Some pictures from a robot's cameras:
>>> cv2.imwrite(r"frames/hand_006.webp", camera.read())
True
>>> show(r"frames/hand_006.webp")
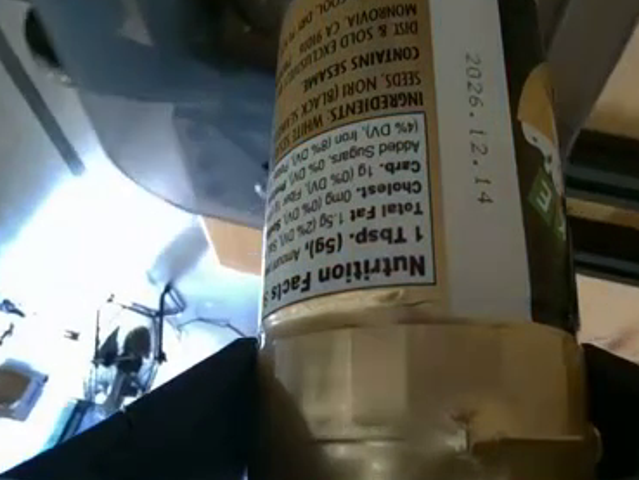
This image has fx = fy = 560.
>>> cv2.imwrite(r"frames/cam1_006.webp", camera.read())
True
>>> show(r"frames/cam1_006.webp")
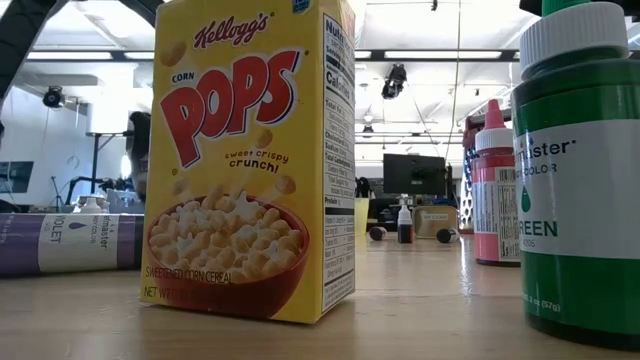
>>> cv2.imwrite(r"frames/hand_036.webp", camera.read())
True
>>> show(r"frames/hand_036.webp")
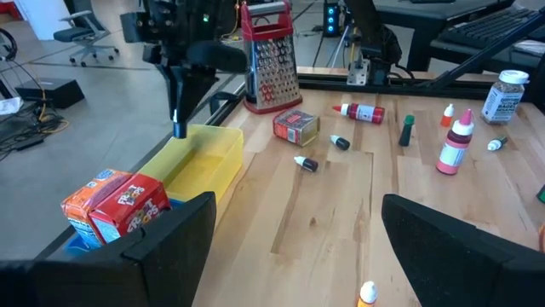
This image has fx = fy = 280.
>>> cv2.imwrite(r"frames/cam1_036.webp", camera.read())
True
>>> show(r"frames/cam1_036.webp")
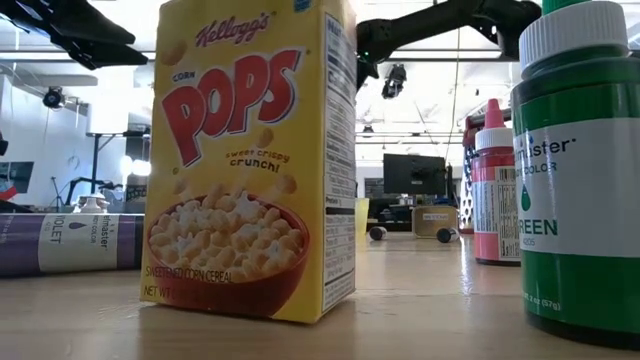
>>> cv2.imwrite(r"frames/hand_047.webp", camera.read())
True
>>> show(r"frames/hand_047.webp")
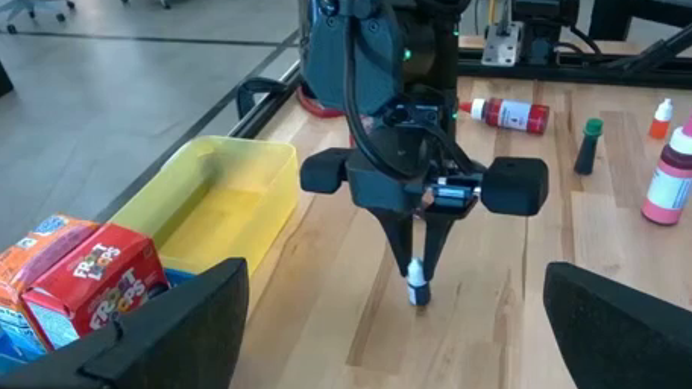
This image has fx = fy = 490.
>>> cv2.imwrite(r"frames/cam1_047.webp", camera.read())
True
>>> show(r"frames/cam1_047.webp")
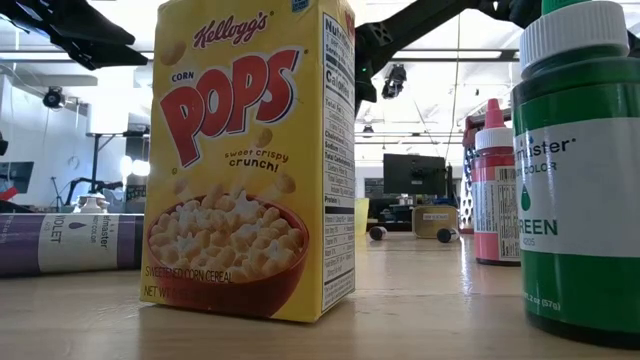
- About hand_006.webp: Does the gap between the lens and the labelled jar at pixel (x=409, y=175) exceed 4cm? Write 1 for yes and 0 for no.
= 1
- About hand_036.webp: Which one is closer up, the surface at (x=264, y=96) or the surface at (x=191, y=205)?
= surface at (x=191, y=205)
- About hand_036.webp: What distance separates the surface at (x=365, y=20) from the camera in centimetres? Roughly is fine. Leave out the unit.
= 55
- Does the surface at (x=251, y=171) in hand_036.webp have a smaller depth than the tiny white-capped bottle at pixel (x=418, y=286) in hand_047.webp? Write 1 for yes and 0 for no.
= 0
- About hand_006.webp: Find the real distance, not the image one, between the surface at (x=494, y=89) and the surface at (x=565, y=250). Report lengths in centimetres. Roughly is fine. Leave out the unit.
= 3
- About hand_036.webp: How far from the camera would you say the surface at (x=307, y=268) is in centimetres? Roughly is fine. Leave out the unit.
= 33
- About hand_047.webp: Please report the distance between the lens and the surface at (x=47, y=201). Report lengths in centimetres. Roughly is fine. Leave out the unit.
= 183
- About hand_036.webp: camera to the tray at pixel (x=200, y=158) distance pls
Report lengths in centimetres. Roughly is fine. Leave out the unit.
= 50
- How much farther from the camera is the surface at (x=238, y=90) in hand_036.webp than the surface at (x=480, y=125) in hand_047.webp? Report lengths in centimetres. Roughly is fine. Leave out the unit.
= 13
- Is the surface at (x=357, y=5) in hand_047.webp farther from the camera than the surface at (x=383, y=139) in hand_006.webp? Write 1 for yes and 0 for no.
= 1
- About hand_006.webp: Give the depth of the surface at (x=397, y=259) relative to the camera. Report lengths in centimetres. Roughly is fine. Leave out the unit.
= 8
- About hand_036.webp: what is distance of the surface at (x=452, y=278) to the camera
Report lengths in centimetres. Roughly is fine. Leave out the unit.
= 7
